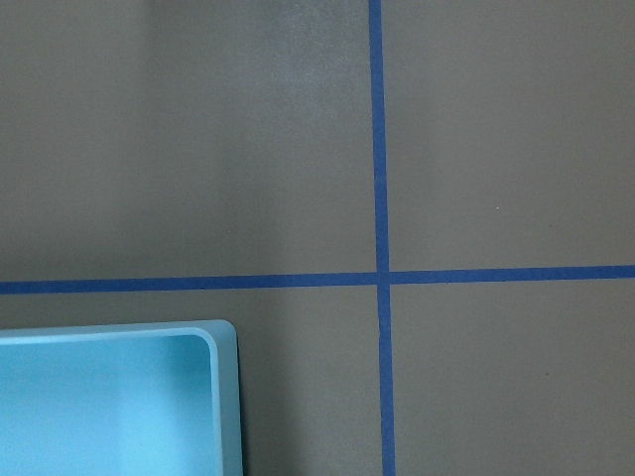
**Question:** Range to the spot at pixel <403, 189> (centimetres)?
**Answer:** about 37.5 centimetres

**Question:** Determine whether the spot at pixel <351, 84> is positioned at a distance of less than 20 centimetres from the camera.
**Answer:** no

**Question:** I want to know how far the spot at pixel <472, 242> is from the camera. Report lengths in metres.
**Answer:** about 0.373 metres

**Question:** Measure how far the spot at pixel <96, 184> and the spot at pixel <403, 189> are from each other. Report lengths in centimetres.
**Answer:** about 25.3 centimetres

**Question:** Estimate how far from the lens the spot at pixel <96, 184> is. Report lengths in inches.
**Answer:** about 14.9 inches

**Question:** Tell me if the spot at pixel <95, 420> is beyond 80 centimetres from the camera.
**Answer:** no

